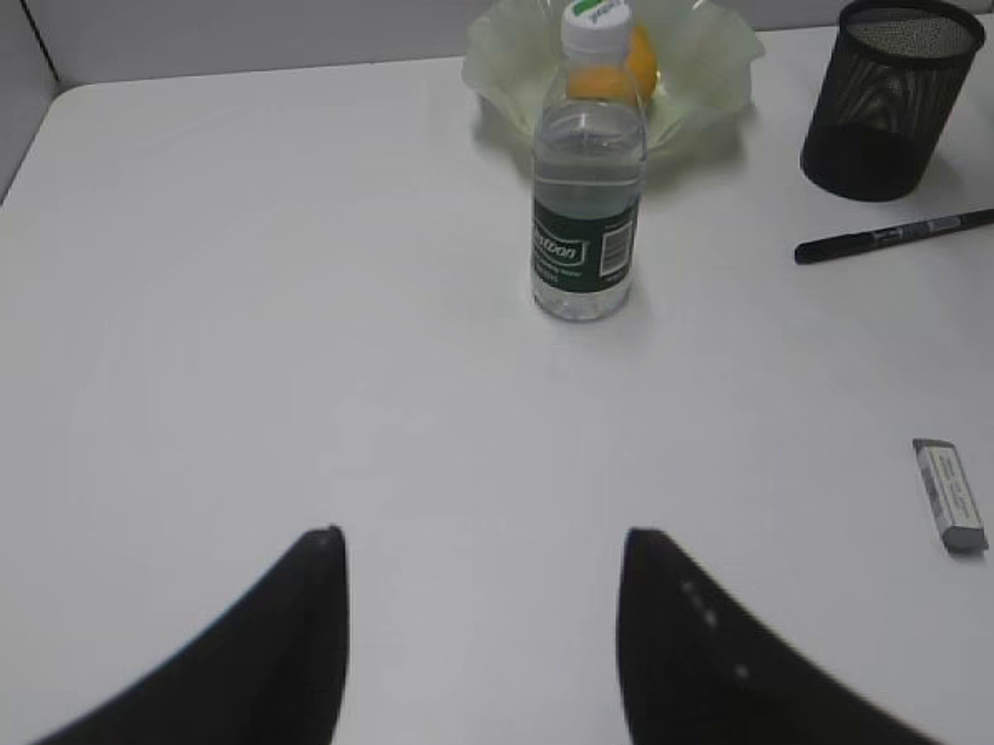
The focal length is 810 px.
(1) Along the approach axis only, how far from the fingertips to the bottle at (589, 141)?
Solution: 311 mm
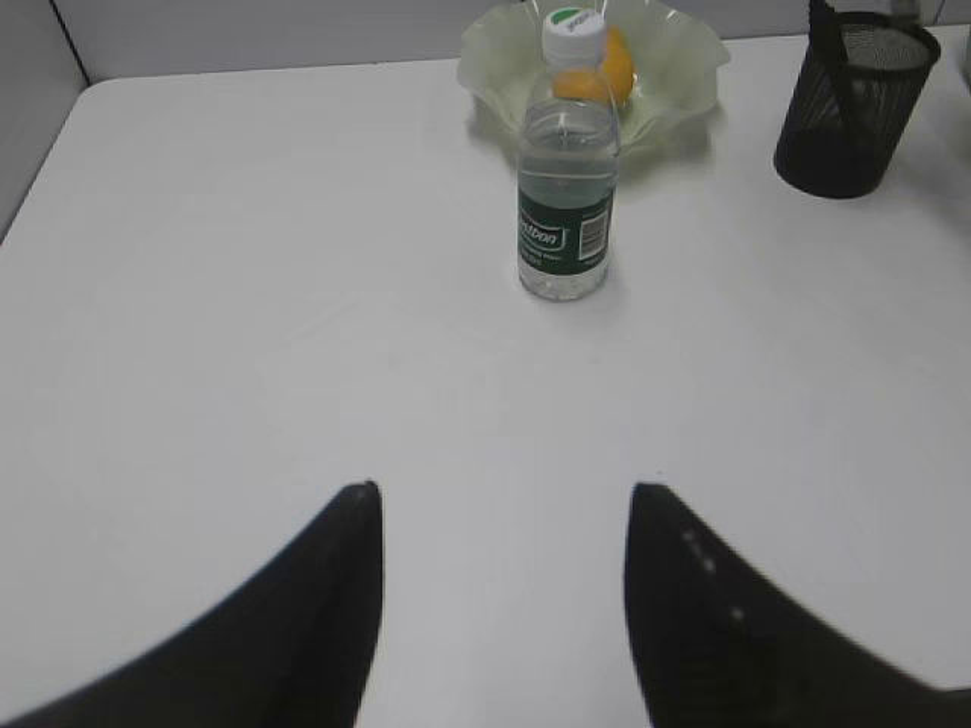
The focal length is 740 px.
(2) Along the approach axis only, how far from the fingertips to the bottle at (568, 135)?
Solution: 314 mm
